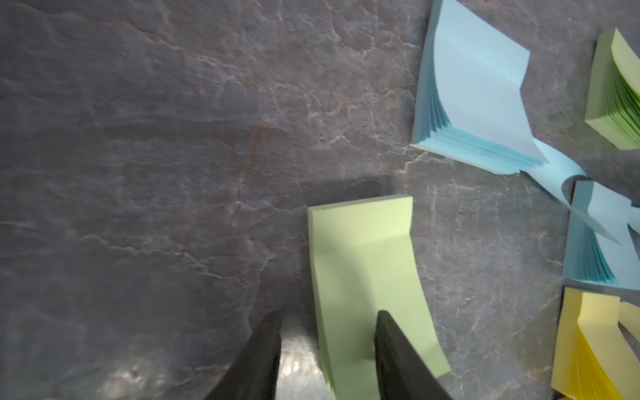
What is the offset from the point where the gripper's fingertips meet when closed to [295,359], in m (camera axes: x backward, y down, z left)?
(-0.007, 0.019, 0.013)

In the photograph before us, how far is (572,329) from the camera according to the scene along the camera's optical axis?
6.91 inches

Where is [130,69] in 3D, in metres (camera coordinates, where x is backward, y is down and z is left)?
(-0.078, -0.042, 0.067)

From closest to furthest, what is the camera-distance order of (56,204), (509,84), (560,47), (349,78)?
1. (56,204)
2. (349,78)
3. (509,84)
4. (560,47)

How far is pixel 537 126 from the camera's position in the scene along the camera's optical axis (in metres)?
0.170

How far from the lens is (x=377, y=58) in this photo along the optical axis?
116mm

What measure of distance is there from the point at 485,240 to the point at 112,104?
0.203m

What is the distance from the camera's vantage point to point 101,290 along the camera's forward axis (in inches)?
3.01

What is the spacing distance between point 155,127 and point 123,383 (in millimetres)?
86

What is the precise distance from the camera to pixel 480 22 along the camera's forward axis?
129 mm

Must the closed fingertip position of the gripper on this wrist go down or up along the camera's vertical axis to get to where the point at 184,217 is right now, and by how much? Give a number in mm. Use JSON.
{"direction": "up", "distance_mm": 43}

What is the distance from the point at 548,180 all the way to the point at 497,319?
10.4cm

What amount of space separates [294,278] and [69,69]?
0.104 metres

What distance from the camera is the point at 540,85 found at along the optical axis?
0.171 metres

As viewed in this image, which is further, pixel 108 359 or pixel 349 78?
pixel 349 78

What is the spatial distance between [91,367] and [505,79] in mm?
231

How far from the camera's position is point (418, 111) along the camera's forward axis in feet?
0.402

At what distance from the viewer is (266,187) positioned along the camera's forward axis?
0.316ft

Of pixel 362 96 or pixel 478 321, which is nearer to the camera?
pixel 362 96

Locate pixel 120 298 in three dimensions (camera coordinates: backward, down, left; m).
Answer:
(-0.078, 0.033, 0.071)

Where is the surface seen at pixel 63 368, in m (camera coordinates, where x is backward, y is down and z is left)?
(-0.073, 0.052, 0.084)

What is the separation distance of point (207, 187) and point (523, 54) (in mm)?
199

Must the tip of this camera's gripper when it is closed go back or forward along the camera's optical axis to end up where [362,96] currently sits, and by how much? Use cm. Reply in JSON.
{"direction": "forward", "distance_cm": 1.8}

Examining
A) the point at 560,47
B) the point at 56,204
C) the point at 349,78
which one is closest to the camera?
the point at 56,204

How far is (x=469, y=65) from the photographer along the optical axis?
0.122 meters

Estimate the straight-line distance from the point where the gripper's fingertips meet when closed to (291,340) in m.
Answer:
0.019

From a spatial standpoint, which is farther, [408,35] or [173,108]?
[408,35]
